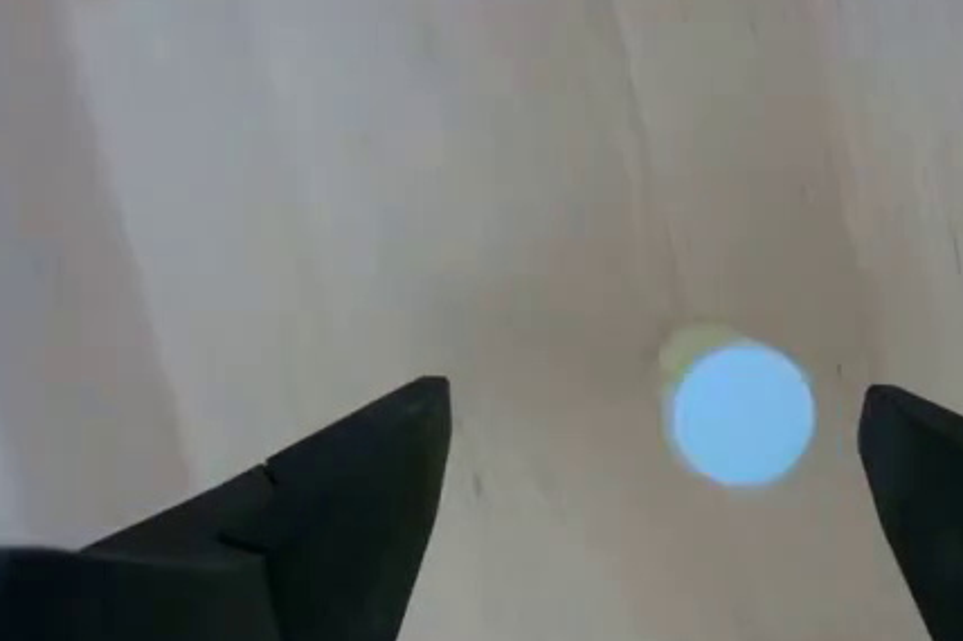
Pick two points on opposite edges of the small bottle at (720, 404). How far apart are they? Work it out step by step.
Actual size ≈ 2.8 cm
Edge pixels: (662, 404), (815, 404)
Size in pixels = 815 − 662 = 153 px
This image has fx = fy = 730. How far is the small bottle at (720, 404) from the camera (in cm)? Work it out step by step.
Depth = focal length × actual size ÷ size in pixels = 730 × 2.8 ÷ 153 = 13.4 cm
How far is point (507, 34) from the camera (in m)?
0.19
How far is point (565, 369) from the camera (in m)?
0.19
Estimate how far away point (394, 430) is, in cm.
8.5
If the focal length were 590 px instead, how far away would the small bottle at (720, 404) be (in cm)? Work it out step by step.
Depth = focal length × actual size ÷ size in pixels = 590 × 2.8 ÷ 153 = 10.8 cm
